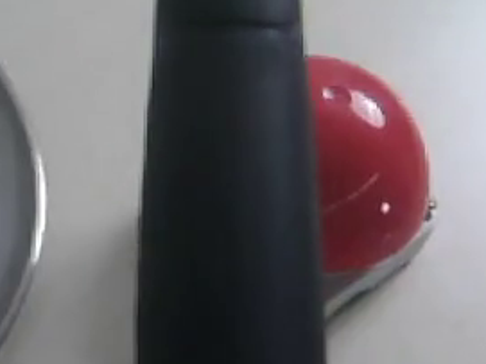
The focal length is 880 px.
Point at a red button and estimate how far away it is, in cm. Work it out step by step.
Position in the image: (372, 147)
Edges: (365, 70), (379, 261)
Span in pixels = √((379 - 365)² + (261 - 70)²) = 192 px
True span ≈ 6.8 cm
Distance from the camera = focal length × true span / span in pixels = 880 × 6.8 / 192 = 31.2 cm
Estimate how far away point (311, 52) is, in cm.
40.6
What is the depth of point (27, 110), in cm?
36.8
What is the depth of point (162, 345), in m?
0.087
